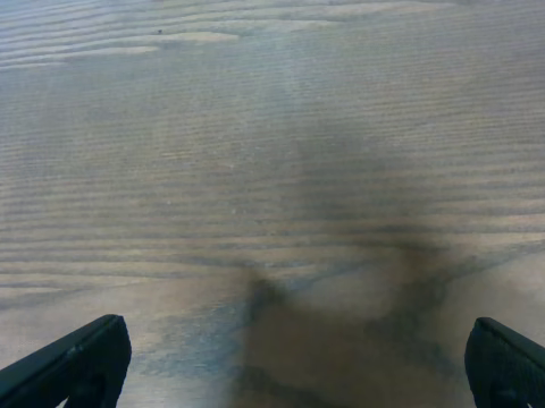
Operator: Looking at this photo, what's the depth of the surface at (x=241, y=294)?
Robot: 18.4 centimeters
Operator: From this vantage point, how far off is the surface at (x=135, y=51)?
Robot: 28.5 centimeters
Operator: how far away is the surface at (x=463, y=192) from the surface at (x=291, y=161)
Robot: 9.6 centimeters
Operator: How far off is the surface at (x=135, y=51) from the surface at (x=241, y=294)?
Robot: 20.9 centimeters
Operator: Depth reading at the surface at (x=190, y=221)?
Robot: 20.8 centimeters
Operator: I want to know how far the surface at (x=444, y=62) is from the surface at (x=358, y=52).
Robot: 5.6 centimeters
Operator: Pick the farther one: the surface at (x=463, y=192) or the surface at (x=358, y=52).
Robot: the surface at (x=358, y=52)
